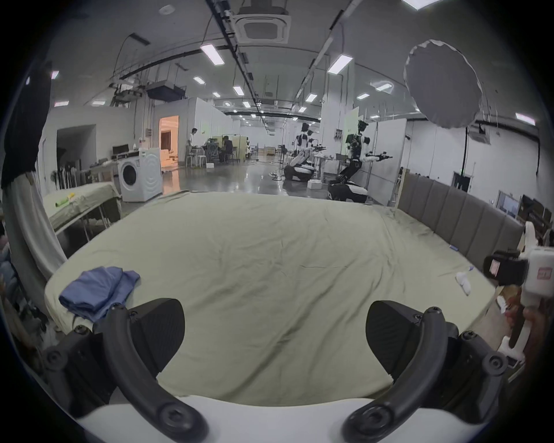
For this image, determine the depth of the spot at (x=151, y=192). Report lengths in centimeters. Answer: The camera is separated from the spot at (x=151, y=192) by 222 centimetres.
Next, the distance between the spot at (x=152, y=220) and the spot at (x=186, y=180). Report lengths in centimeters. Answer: Going straight from the spot at (x=152, y=220) to the spot at (x=186, y=180) covers 358 centimetres.
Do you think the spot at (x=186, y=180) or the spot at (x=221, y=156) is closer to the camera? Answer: Of the spot at (x=186, y=180) and the spot at (x=221, y=156), the lower depth value goes to the spot at (x=186, y=180).
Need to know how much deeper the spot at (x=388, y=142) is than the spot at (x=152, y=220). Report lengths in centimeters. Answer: The spot at (x=388, y=142) is more remote from the camera than the spot at (x=152, y=220) by 182 centimetres.
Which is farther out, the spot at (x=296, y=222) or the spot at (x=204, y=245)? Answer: Of the spot at (x=296, y=222) and the spot at (x=204, y=245), the camera is farther from the spot at (x=296, y=222).
